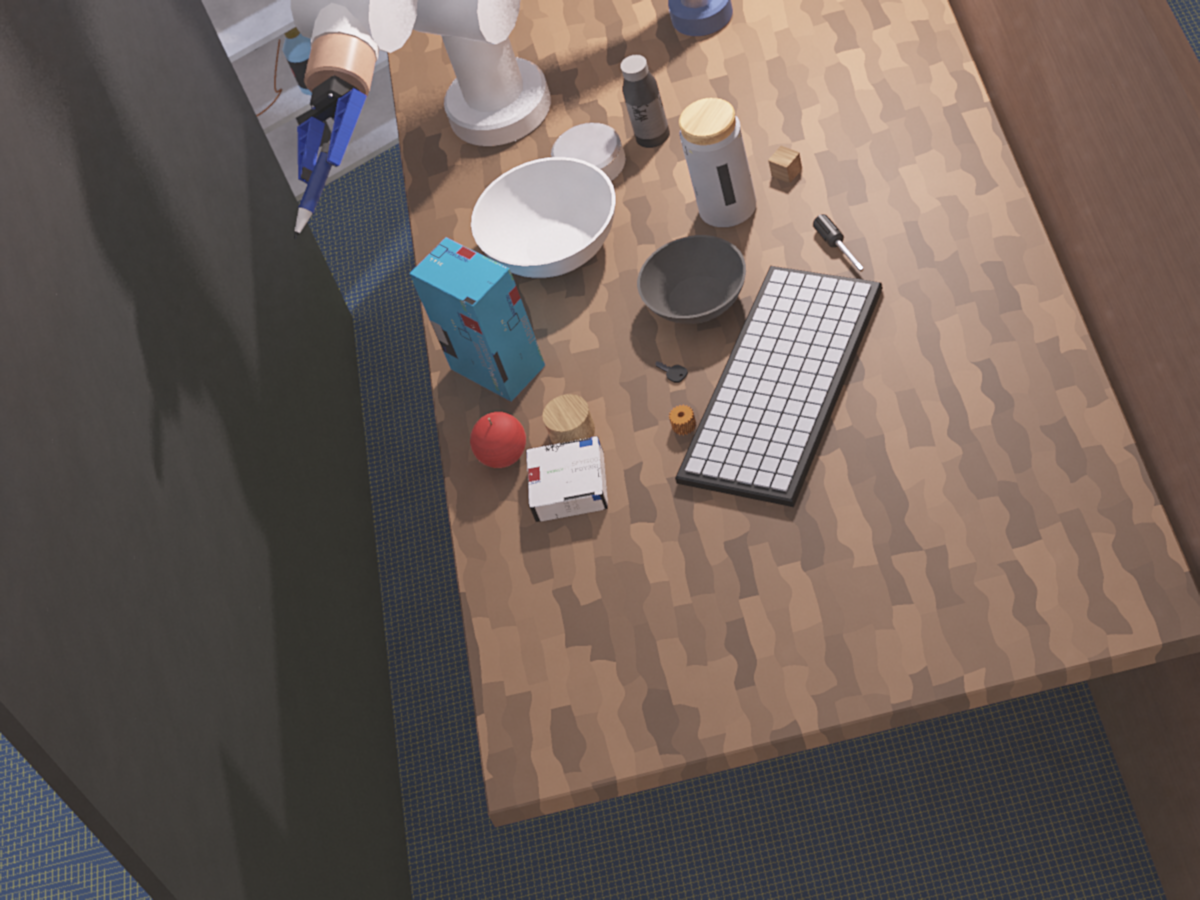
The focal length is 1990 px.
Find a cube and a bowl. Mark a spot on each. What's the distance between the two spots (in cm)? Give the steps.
Cube: pixel (785, 164), depth ~ 229.0 cm
Bowl: pixel (692, 279), depth ~ 224.3 cm
Offset in the image plane ~ 17.4 cm
Depth offset = 229.0 - 224.3 = 4.7 cm
Distance = sqrt(offset in the image plane**2 + depth offset**2) = sqrt(17.4**2 + 4.7**2) = 18.0 cm
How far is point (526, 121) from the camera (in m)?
2.438
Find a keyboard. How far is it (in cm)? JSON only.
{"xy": [780, 386], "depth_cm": 210.6}
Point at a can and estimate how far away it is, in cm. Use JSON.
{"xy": [592, 147], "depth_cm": 236.5}
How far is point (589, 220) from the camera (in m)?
2.329
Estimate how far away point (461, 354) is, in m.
2.192
